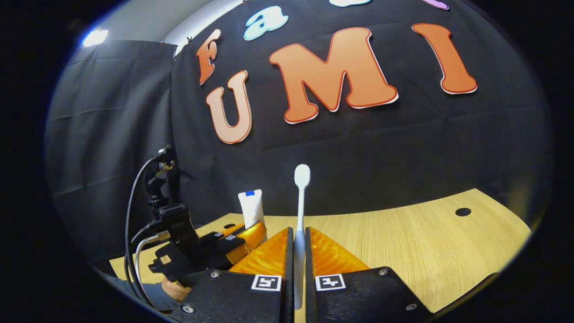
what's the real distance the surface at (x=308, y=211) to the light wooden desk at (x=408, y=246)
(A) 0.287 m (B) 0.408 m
(B) 0.408 m
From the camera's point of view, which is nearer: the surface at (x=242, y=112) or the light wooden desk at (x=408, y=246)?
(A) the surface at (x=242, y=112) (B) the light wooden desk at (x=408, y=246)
(B) the light wooden desk at (x=408, y=246)
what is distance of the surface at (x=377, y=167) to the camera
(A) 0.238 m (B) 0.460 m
(B) 0.460 m
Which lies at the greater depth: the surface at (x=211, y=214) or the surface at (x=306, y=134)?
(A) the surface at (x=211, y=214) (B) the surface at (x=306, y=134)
(A) the surface at (x=211, y=214)
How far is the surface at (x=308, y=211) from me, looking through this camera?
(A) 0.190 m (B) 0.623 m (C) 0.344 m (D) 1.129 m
(B) 0.623 m
